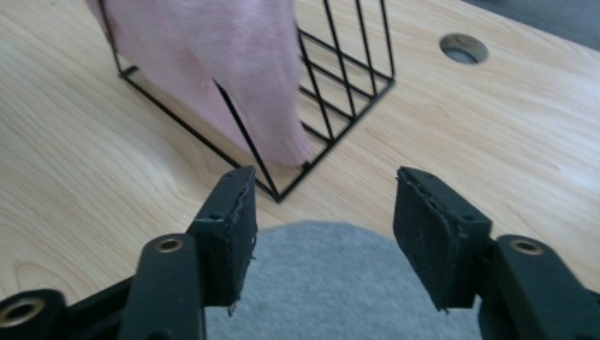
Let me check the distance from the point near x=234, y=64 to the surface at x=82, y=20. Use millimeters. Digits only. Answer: 275
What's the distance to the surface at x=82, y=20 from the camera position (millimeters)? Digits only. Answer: 315
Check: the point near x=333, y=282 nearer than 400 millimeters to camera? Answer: Yep.
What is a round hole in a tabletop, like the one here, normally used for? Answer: Passing cables through
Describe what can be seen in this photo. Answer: A black wire rack stands on a light wood-grain tabletop with a pink cloth item draped on it. In the foreground, a grey cloth item lies between two dark gripper jaws. A round hole is visible in the tabletop at the upper right.
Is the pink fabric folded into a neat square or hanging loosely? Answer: The pink fabric is hanging loosely.
